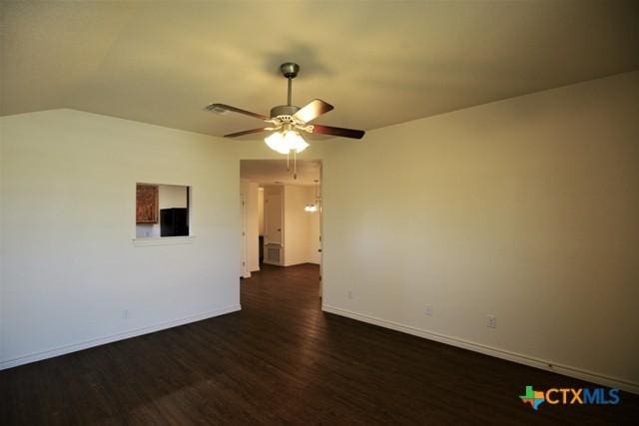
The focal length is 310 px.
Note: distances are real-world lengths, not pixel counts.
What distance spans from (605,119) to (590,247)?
115 cm

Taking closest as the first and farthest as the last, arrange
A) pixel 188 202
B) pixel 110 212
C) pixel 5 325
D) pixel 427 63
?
pixel 427 63
pixel 5 325
pixel 110 212
pixel 188 202

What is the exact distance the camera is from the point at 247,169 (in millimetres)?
6691

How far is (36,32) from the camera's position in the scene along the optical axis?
177 centimetres

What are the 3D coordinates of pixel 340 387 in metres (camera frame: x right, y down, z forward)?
(0.19, 1.54, 2.76)

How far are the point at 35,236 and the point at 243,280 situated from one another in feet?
14.6

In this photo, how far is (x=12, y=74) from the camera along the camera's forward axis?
2.20 metres

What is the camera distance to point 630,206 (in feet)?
8.73

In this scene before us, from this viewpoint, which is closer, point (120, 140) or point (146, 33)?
point (146, 33)

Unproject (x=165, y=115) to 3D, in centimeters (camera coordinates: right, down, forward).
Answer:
(-182, -116, 369)

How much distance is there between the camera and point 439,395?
8.68 ft

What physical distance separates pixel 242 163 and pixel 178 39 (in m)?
3.91

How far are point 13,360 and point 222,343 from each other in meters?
1.97

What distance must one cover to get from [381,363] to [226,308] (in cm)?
266

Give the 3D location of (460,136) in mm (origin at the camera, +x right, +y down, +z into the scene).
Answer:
(1634, -889, 3609)

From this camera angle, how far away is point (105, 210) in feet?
12.1

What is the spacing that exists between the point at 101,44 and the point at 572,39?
3.19 metres

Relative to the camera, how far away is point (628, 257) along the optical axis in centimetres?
267

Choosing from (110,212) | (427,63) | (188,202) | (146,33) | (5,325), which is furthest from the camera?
(188,202)

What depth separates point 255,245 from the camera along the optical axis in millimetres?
8328

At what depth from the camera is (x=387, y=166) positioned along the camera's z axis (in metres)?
4.28

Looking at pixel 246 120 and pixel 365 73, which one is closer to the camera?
pixel 365 73

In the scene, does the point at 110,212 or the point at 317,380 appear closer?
the point at 317,380
